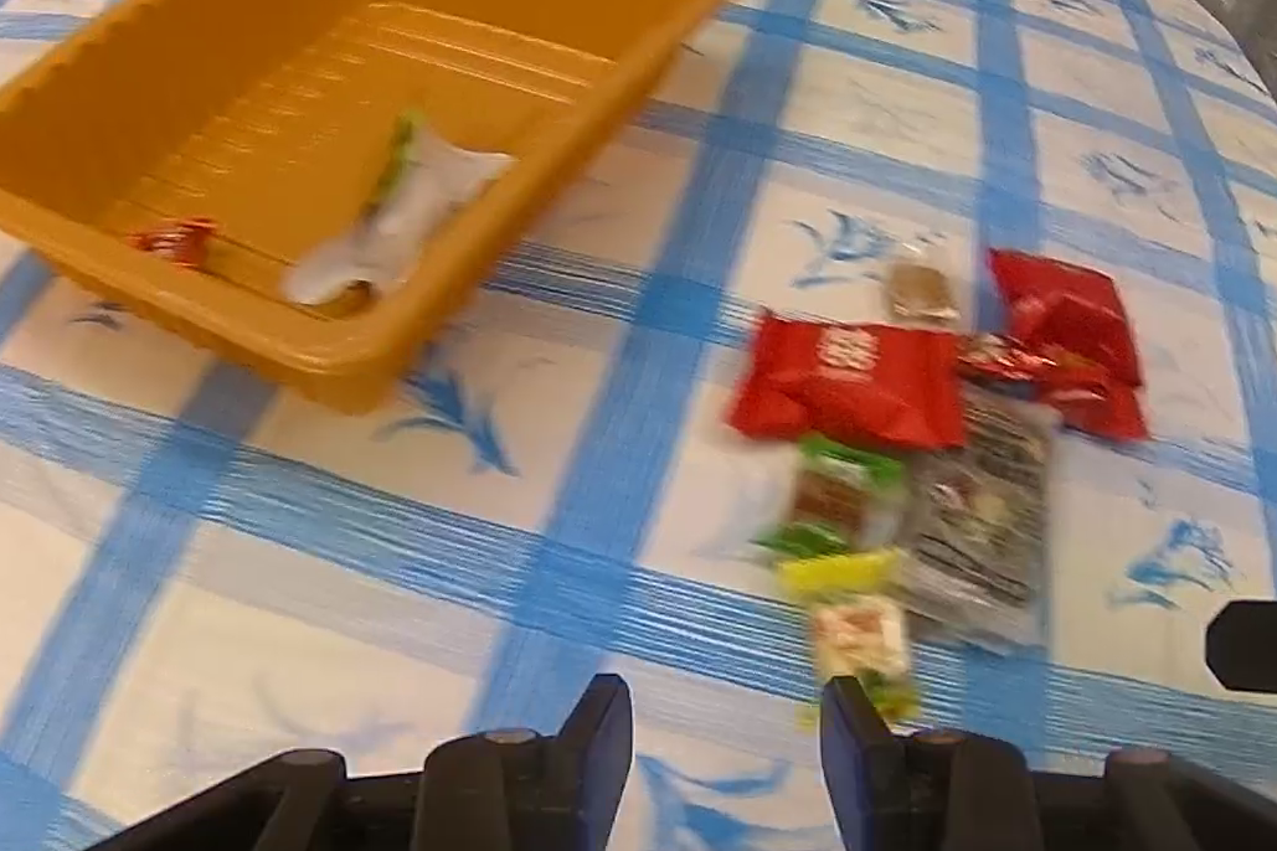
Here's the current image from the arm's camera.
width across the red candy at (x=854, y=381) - 4 centimeters
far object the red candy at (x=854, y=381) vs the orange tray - the orange tray
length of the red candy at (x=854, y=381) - 6 centimeters
